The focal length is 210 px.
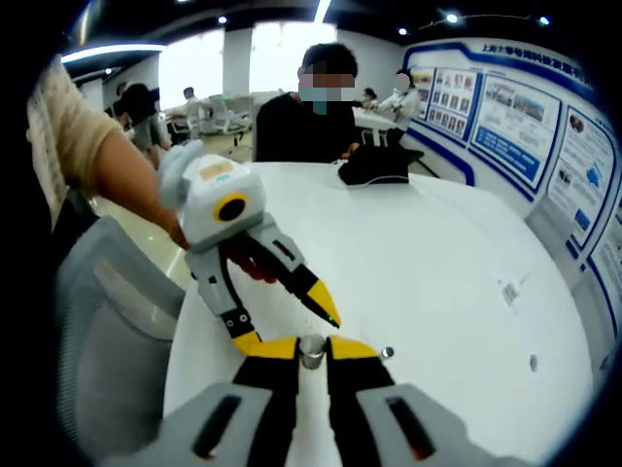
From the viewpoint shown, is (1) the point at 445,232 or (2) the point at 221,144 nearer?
(1) the point at 445,232

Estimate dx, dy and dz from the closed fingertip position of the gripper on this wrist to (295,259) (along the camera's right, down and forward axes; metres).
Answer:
(-0.021, -0.044, 0.064)

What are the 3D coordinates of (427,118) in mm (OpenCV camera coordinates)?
(1980, -2147, 2724)

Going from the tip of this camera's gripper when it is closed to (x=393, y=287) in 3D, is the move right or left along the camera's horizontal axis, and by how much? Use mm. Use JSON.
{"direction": "right", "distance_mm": 116}

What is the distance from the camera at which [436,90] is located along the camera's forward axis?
2.242 meters

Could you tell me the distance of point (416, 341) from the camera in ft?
0.737

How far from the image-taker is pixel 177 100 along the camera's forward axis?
2791 millimetres

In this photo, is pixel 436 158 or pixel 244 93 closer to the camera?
pixel 436 158

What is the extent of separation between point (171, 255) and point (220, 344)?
1.465m

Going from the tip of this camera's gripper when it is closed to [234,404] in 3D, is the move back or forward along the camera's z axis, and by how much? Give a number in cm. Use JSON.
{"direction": "back", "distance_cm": 8.0}

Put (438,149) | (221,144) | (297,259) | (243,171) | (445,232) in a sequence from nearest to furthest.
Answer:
(243,171), (297,259), (445,232), (438,149), (221,144)

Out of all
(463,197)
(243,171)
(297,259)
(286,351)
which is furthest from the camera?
(463,197)

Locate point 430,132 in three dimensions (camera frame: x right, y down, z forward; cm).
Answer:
(197.3, -183.7, 273.4)

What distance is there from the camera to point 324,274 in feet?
0.988

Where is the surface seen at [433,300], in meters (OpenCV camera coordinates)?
(0.189, 0.095, 0.275)

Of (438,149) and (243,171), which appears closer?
(243,171)

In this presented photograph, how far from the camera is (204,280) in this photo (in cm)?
15.2

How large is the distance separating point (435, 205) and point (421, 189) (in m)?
0.093

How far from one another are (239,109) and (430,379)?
185.43 inches

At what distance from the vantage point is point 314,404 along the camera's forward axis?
16.7 cm

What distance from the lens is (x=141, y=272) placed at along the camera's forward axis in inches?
7.40

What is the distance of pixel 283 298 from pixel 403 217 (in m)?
0.328

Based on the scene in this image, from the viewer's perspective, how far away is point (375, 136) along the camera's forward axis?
6.121 ft

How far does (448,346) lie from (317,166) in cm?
57.1

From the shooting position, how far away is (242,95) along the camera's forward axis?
3281mm

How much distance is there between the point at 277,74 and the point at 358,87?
1.667 m

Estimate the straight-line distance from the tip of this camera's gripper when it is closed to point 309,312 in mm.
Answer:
132
